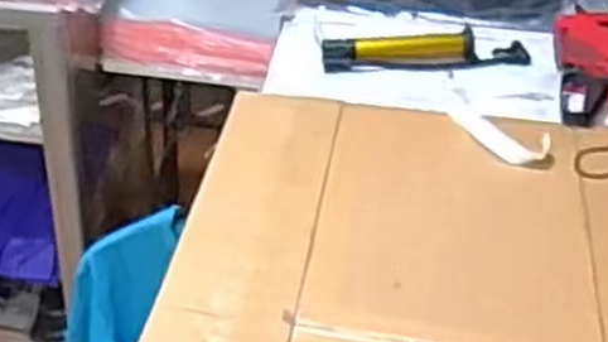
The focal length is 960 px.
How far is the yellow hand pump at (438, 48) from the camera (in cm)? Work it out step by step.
Endpoints: (322, 55), (523, 45)
Physical size ≈ 25.0 cm
Size in the image = sqrt((523 - 322)^2 + (55 - 45)^2) = 201 px
Distance from the camera = focal length * physical size / size in the image = 960 * 25.0 / 201 = 119.4 cm
